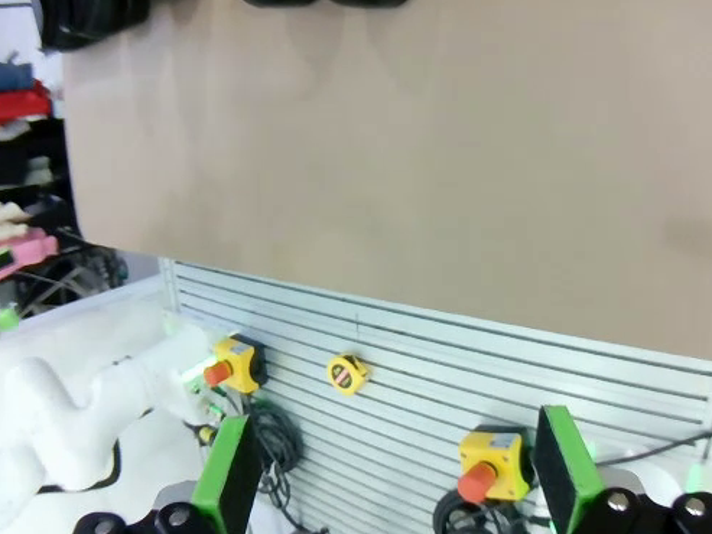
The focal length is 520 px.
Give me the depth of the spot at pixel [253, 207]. I'd estimate 607 mm.
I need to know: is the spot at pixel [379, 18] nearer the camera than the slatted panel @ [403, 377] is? Yep.
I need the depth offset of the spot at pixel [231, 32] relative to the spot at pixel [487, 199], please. by 134 mm
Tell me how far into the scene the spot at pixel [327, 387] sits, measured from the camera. Depth: 828 mm.
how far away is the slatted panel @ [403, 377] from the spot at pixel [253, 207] It comes to 313 mm.
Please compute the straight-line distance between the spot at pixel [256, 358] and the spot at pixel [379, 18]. Close to 629 mm.
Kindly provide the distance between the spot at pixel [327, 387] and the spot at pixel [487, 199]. I'd say 500 mm.
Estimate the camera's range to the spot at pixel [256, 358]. I'd say 895 mm.
